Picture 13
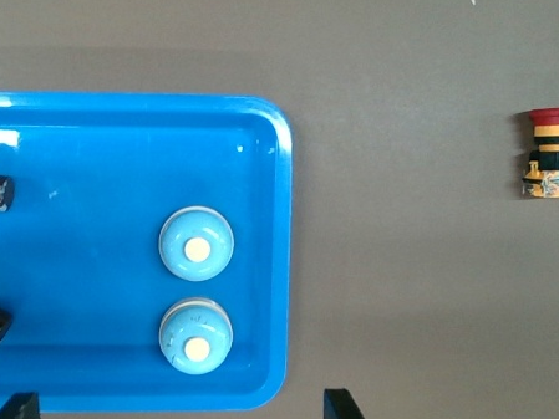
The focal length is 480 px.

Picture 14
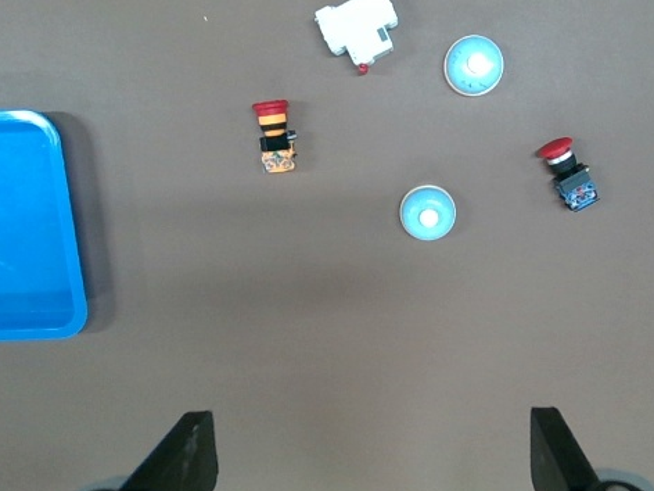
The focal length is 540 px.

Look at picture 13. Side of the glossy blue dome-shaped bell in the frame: left.
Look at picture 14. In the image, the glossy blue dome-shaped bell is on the right.
